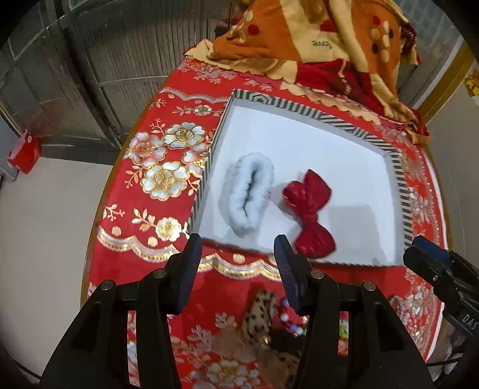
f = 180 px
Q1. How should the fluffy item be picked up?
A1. Grip it gently around the middle so its soft surface isn't crushed.

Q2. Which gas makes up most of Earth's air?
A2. Nitrogen

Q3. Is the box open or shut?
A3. Open

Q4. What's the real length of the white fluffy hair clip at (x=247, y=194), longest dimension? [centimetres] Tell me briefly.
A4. About 8.4 centimeters, I think.

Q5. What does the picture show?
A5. A white box with a checkered rim holds a fluffy pale item and a red bow on a floral-covered table, with black gripper fingers in the foreground.

